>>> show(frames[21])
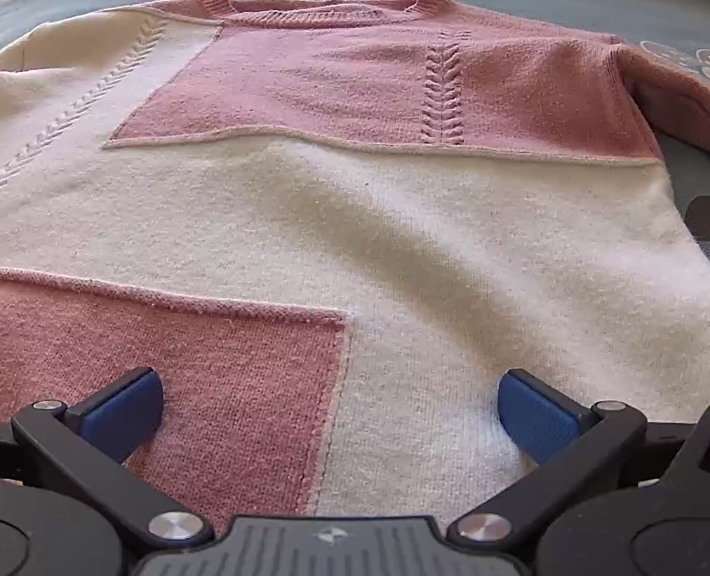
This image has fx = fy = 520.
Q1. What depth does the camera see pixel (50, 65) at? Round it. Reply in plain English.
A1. The distance from the camera to pixel (50, 65) is 13 inches.

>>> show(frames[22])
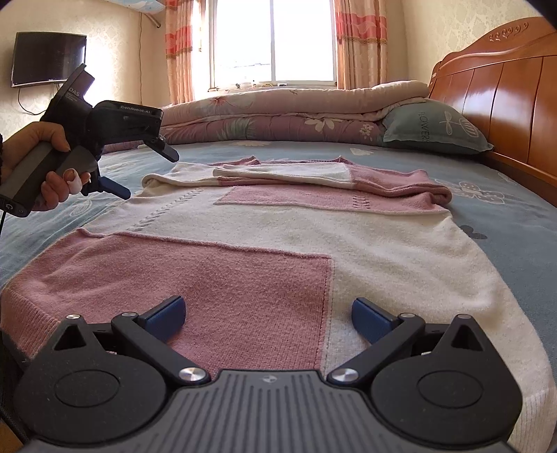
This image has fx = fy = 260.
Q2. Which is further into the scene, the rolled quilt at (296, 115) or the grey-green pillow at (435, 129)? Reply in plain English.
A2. For the rolled quilt at (296, 115) versus the grey-green pillow at (435, 129), the deeper object is the rolled quilt.

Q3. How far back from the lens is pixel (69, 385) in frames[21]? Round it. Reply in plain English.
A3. Along the camera's viewing axis, pixel (69, 385) in frames[21] is 6 inches out.

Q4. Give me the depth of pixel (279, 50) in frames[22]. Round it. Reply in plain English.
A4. The depth of pixel (279, 50) in frames[22] is 87 inches.

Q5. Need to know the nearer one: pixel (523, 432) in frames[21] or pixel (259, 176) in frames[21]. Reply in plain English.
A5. Looking at pixel (523, 432) in frames[21] and pixel (259, 176) in frames[21], what sits nearer the lens is pixel (523, 432) in frames[21].

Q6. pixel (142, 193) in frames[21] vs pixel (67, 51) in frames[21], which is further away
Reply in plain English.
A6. Of pixel (142, 193) in frames[21] and pixel (67, 51) in frames[21], the one farther from the camera is pixel (67, 51) in frames[21].

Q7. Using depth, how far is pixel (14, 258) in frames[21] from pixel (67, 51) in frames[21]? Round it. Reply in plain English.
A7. The distance of pixel (14, 258) in frames[21] from pixel (67, 51) in frames[21] is about 10 inches.

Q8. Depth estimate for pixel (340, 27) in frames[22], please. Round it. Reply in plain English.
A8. The photo places pixel (340, 27) in frames[22] at a depth of 70 inches.

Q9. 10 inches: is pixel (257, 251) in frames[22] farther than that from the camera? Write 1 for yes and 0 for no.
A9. 0

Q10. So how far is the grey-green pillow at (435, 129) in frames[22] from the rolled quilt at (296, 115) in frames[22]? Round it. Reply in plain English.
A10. In the real scene, the grey-green pillow at (435, 129) in frames[22] and the rolled quilt at (296, 115) in frames[22] are separated by 22 inches, point to point.

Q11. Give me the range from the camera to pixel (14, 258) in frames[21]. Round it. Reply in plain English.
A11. As far as I can tell, pixel (14, 258) in frames[21] is 7 inches from the camera.

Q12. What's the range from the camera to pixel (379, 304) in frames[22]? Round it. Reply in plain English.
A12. The range from the camera to pixel (379, 304) in frames[22] is 6 inches.

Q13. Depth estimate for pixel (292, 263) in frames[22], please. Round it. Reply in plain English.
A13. The z-distance from the camera to pixel (292, 263) in frames[22] is 7 inches.

